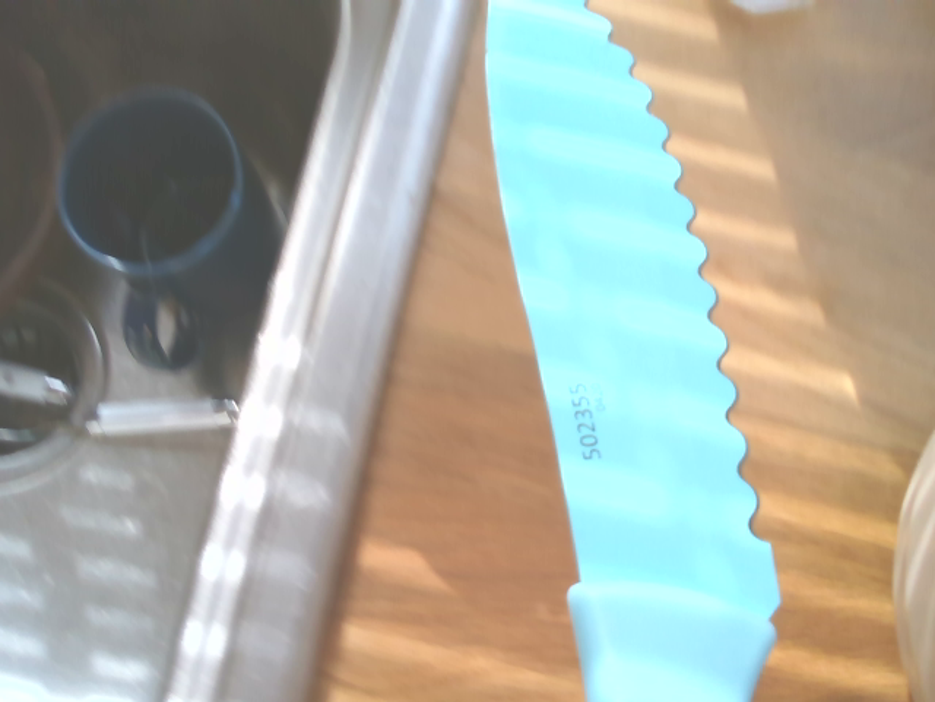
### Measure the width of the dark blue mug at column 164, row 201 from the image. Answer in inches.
3.4

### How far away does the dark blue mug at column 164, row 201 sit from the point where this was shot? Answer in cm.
50.1

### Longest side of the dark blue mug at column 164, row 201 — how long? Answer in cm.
12.3

